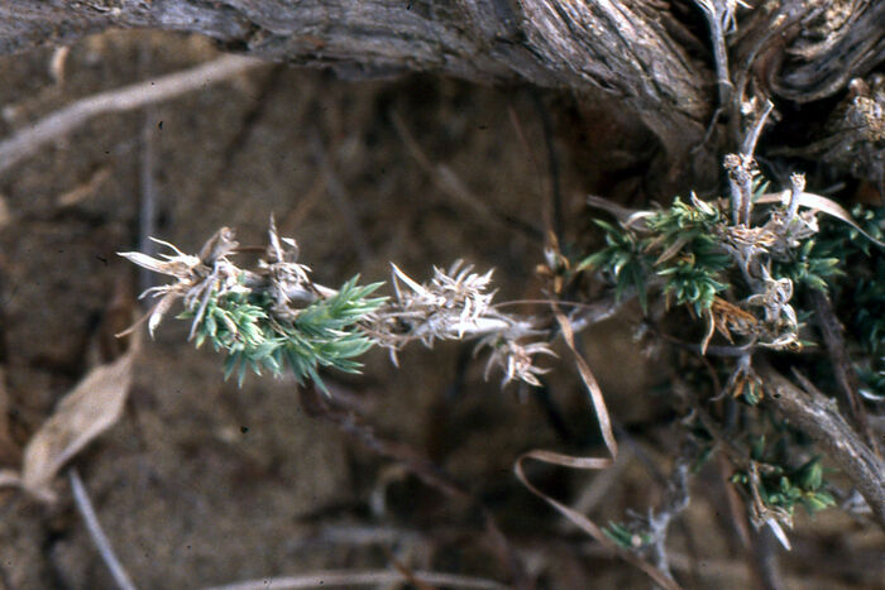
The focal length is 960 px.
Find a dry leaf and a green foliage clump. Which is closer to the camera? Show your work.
Dry leaf: pixel (76, 423), depth ≈ 17.5 cm
Green foliage clump: pixel (287, 337), depth ≈ 13.1 cm
Compare the depths: 13.1 < 17.5
Closer to the camera: green foliage clump
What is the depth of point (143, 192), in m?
0.186
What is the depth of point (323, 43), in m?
0.144
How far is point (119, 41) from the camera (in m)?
0.184
